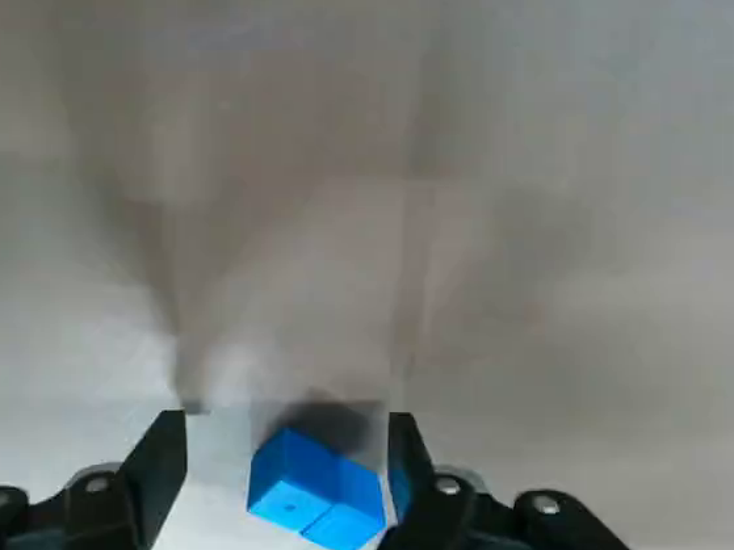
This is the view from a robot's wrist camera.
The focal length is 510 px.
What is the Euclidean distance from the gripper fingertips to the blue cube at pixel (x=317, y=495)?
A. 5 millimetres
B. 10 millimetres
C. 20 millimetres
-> C
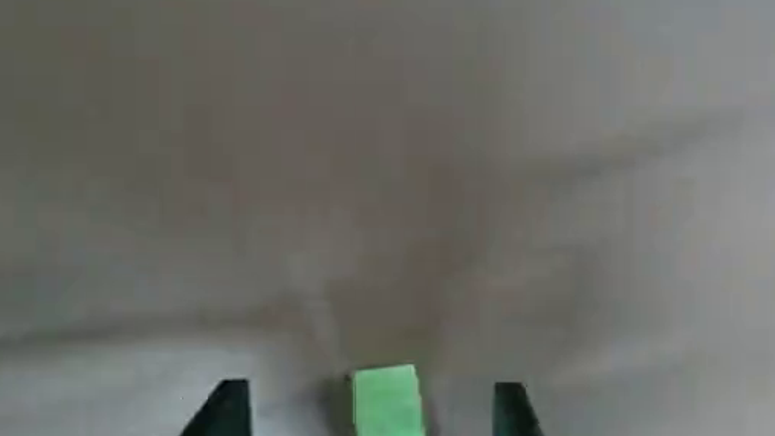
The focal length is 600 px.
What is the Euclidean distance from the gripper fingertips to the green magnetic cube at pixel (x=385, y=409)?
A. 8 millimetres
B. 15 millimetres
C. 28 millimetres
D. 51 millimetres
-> C
